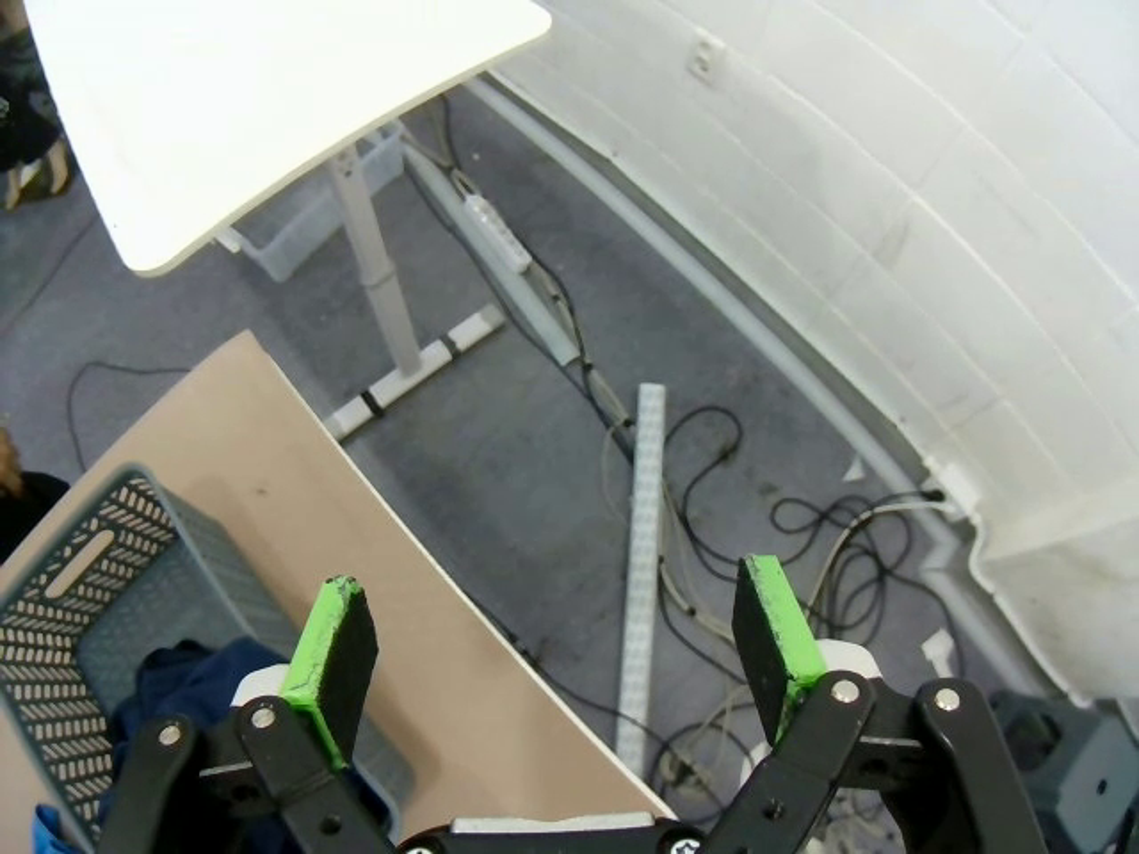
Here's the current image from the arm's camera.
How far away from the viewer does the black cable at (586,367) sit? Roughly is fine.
60 inches
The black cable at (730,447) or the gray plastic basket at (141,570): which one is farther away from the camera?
the black cable
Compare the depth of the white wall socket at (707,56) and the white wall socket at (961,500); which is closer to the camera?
the white wall socket at (707,56)
